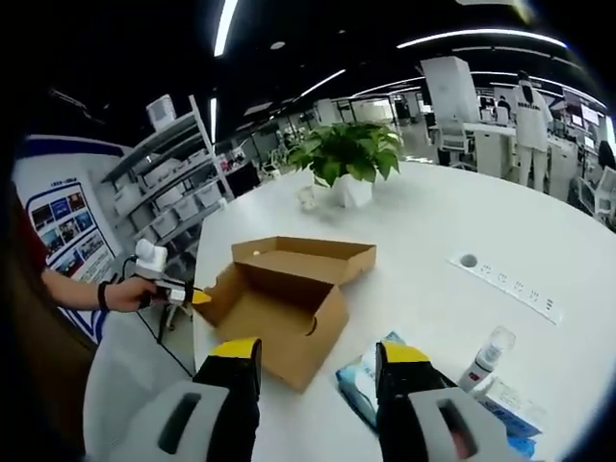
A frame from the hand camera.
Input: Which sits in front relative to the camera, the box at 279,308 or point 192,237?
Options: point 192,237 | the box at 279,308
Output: the box at 279,308
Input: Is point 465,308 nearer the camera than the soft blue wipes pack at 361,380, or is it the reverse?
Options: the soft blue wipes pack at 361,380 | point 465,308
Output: the soft blue wipes pack at 361,380
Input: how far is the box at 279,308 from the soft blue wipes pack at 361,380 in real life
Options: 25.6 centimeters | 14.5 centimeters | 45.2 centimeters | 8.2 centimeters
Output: 25.6 centimeters
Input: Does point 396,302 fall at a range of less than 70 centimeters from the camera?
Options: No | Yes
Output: Yes
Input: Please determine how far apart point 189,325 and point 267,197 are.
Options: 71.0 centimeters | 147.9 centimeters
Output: 147.9 centimeters
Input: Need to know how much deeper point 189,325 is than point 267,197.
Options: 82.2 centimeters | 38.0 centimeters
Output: 38.0 centimeters
